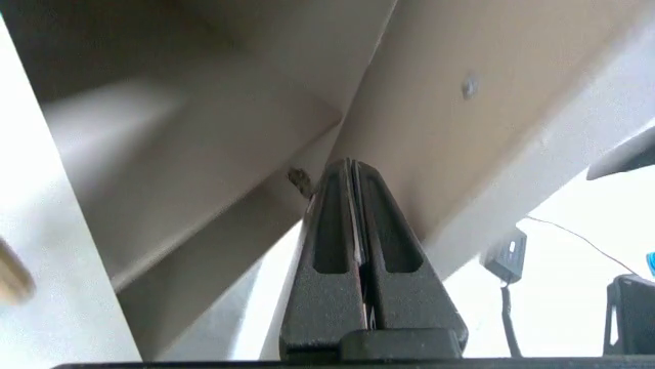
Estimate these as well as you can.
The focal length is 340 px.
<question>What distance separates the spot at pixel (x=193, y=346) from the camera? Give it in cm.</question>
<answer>roughly 63.4cm</answer>
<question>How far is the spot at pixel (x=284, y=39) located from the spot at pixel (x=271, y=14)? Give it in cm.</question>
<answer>roughly 3.6cm</answer>
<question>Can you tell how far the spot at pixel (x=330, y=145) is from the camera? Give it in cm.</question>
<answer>roughly 52.2cm</answer>
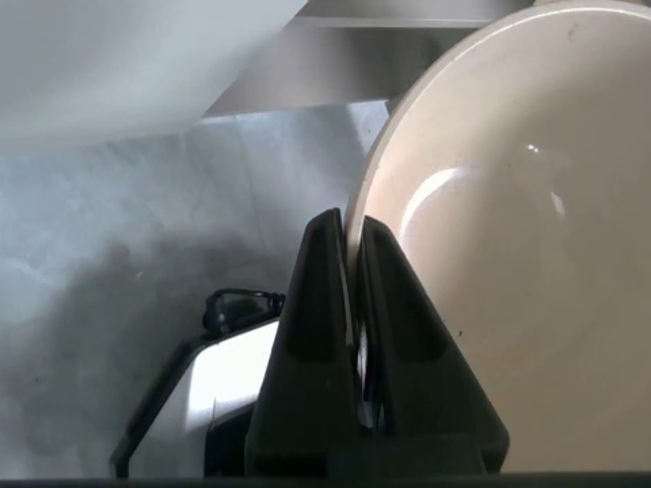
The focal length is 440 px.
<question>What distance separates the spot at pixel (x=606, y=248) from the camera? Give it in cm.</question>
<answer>roughly 17.4cm</answer>
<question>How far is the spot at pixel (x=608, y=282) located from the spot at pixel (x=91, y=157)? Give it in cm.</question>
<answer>roughly 67.5cm</answer>
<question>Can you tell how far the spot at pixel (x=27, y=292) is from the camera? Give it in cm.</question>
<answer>roughly 61.1cm</answer>
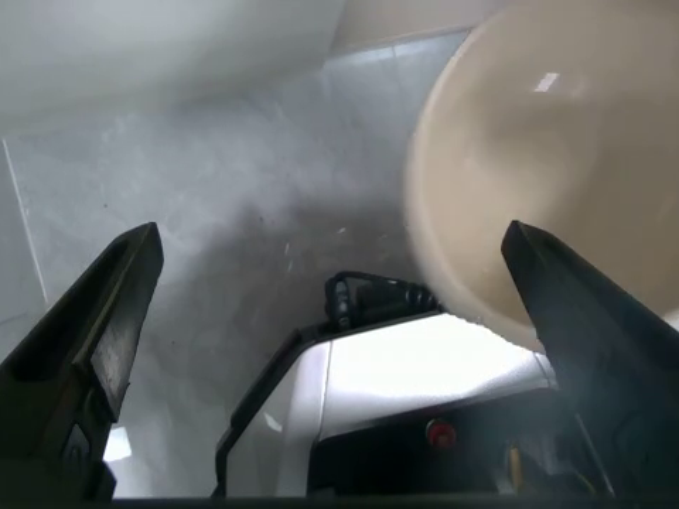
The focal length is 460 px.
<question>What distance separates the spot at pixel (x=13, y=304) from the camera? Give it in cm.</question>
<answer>roughly 53.7cm</answer>
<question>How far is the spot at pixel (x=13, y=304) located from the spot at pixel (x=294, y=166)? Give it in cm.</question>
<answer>roughly 40.1cm</answer>
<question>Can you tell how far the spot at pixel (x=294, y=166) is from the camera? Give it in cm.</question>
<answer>roughly 63.5cm</answer>
